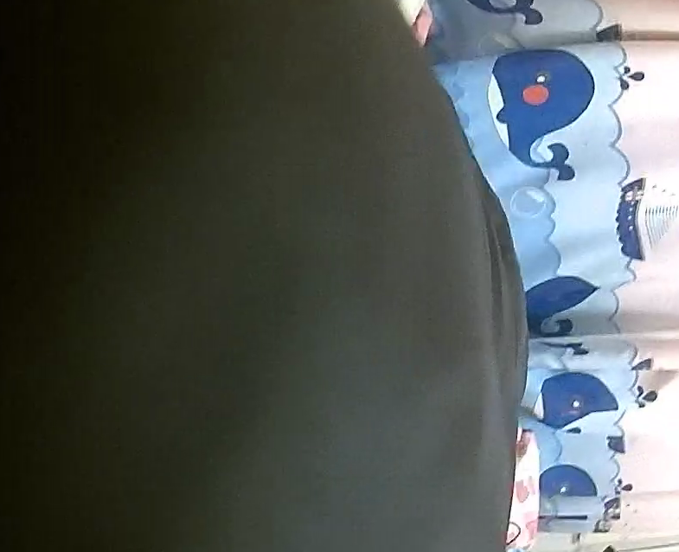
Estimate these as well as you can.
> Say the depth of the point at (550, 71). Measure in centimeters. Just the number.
98.9
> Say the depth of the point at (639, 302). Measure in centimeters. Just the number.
124.3
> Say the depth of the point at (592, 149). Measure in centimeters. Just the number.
106.9
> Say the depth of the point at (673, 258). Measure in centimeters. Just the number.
115.0
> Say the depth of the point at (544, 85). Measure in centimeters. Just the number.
101.0
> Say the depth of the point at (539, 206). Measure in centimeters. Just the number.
115.3
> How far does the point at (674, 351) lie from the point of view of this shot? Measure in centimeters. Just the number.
116.5
